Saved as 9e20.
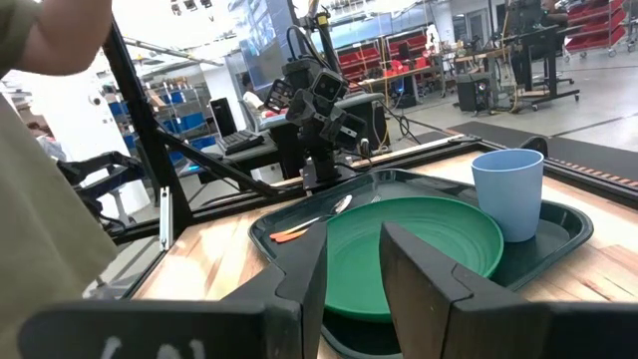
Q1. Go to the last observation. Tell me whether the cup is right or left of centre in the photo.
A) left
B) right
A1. B

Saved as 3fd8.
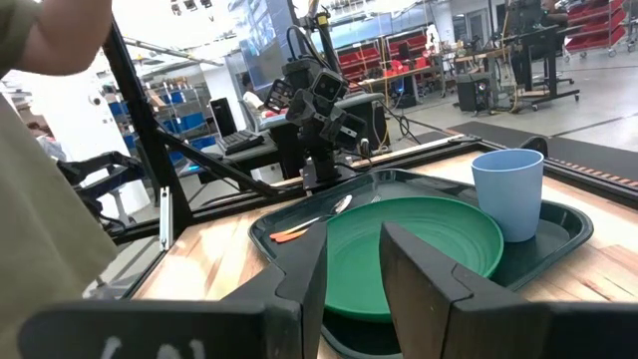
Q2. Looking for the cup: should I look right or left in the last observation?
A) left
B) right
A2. B

